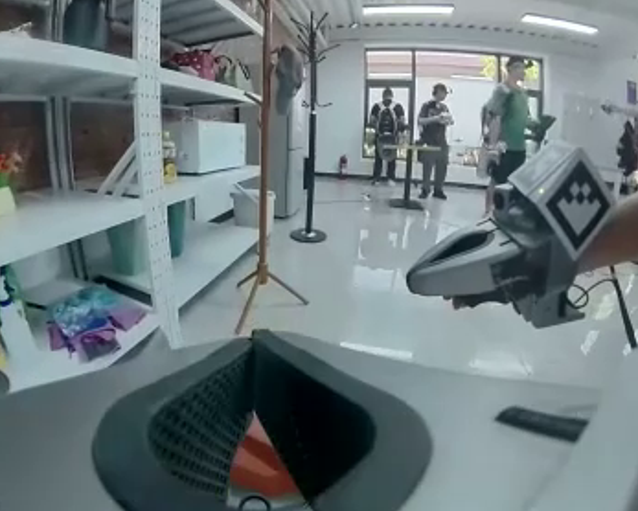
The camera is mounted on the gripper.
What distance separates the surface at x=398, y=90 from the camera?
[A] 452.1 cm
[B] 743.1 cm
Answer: A
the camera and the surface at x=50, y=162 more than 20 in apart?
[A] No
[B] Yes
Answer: B
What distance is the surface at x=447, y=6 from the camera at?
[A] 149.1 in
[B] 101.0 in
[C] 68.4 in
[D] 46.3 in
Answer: B
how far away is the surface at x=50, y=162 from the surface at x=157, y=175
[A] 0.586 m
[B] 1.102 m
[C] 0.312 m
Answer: A
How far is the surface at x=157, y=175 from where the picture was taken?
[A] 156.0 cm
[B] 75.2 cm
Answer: B
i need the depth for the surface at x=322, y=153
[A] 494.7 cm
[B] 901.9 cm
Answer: A
